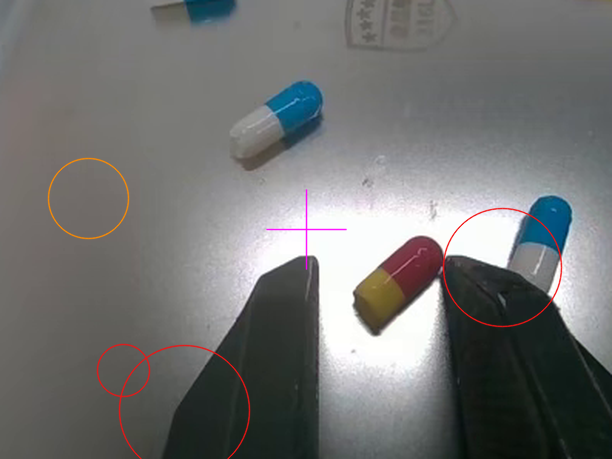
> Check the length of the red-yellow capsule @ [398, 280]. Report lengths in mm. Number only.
18
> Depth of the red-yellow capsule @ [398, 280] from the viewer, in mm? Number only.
100
